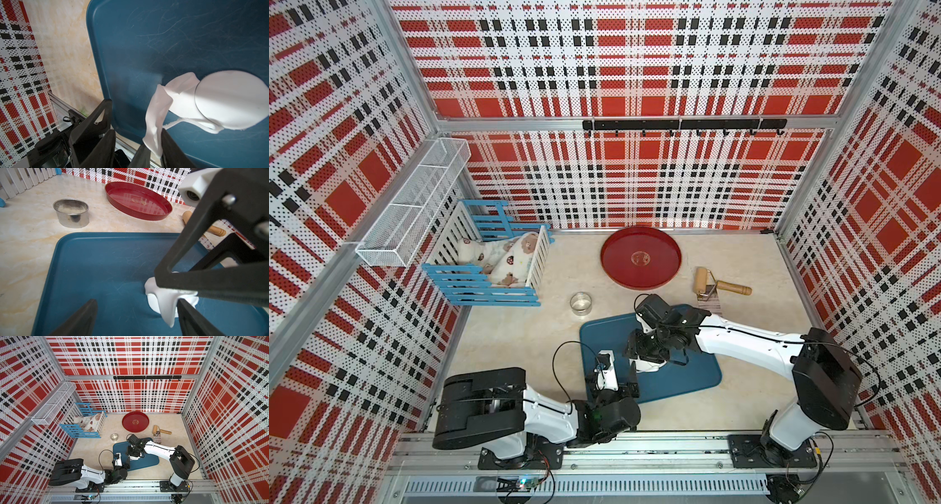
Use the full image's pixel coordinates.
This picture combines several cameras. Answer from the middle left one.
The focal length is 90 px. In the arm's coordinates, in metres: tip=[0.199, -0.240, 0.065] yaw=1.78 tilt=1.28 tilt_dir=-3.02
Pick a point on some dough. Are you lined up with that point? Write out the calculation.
Dough: at (166, 304)
Going straight down, the gripper lands at: (125, 317)
Offset right in the picture ≈ 0.037 m
Offset up in the picture ≈ 0.003 m
Picture right, in the arm's axes = (cos(yaw), sin(yaw)) = (cos(1.78), sin(1.78)) = (-0.208, 0.978)
Picture up, in the arm's axes = (-sin(yaw), cos(yaw)) = (-0.978, -0.208)
Move = offset right × picture right + offset up × picture up = 0.037 × (-0.208, 0.978) + 0.003 × (-0.978, -0.208) = (-0.011, 0.036) m
Target = tip + move = (0.199, -0.240) + (-0.011, 0.036) = (0.188, -0.204) m
Distance to move = √((-0.011)² + 0.036²) = 0.038 m
Lined up (within 0.02 m)? 0.038 ≥ 0.02, so no
